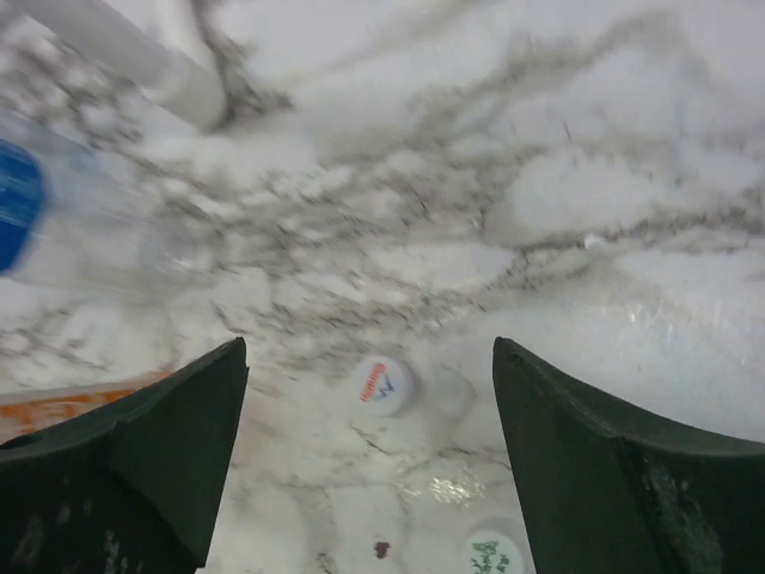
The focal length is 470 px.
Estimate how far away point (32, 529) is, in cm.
6.2
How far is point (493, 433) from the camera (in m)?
0.229
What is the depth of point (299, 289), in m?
0.273
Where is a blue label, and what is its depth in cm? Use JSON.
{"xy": [22, 185], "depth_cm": 19.8}
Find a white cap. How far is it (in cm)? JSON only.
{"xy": [380, 379], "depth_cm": 24.9}
